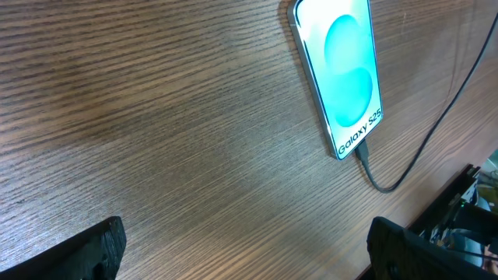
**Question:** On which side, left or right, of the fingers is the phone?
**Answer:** right

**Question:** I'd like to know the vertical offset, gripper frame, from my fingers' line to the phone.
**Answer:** up 6.9 centimetres

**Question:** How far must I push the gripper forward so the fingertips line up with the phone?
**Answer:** 11.6 centimetres

